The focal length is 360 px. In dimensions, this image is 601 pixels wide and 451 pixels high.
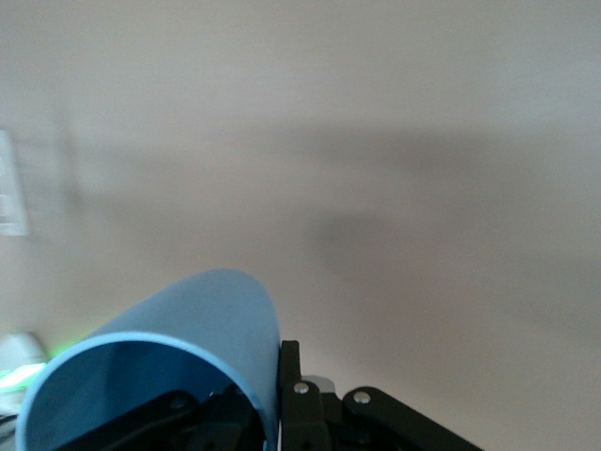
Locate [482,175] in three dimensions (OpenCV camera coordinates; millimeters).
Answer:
(151, -44, 304)

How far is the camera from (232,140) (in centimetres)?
43.2

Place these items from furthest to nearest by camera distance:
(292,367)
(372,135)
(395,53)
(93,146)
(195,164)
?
(93,146) → (195,164) → (372,135) → (395,53) → (292,367)

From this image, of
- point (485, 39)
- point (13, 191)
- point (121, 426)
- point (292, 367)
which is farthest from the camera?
point (13, 191)

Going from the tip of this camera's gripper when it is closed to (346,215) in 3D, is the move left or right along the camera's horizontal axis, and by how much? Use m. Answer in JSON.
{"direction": "right", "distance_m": 0.057}

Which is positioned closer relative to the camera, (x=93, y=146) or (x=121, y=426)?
(x=121, y=426)

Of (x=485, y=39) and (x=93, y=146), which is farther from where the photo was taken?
(x=93, y=146)

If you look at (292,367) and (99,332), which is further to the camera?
(292,367)

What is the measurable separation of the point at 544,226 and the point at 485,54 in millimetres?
145

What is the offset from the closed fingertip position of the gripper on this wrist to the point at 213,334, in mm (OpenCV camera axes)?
(-17, -26, -50)

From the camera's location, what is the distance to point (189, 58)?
17.12 inches

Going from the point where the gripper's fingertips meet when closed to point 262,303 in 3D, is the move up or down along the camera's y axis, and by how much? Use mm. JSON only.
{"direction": "up", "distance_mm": 25}

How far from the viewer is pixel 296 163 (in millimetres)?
394

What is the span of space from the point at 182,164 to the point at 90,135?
212 mm

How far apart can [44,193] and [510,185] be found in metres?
0.792

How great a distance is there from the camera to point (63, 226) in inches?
27.57

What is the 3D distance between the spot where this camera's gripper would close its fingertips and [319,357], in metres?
0.303

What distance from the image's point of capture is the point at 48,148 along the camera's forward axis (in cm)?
65.5

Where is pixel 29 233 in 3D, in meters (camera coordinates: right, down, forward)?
(-0.599, 0.014, 0.789)

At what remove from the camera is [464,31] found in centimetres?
28.5

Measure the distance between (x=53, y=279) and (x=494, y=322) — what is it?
853 mm

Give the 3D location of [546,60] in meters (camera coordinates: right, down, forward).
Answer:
(0.178, -0.122, 0.263)

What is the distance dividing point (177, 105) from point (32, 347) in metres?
0.839

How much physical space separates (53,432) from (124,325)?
0.049 meters

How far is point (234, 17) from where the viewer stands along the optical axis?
0.389 meters

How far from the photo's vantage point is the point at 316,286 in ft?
1.386

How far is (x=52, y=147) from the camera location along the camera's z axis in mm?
648
